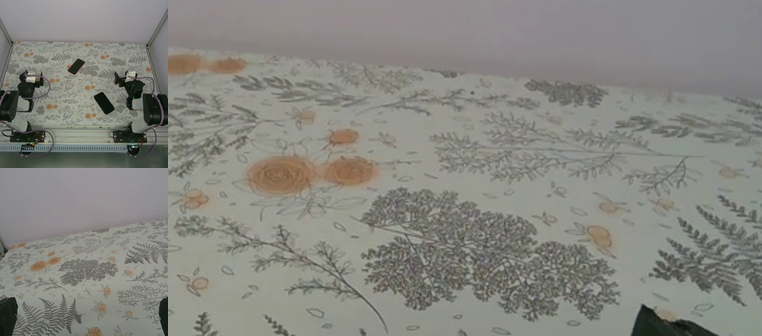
Along the camera's viewing axis, pixel (335, 151) is 0.374 m out.
The estimated depth of pixel (432, 196) from the camera is 0.346 m.
The segment joining pixel (485, 219) and pixel (565, 241) has a length of 0.042 m.
Of pixel (541, 236) and pixel (489, 320), the more remote from the camera is pixel (541, 236).
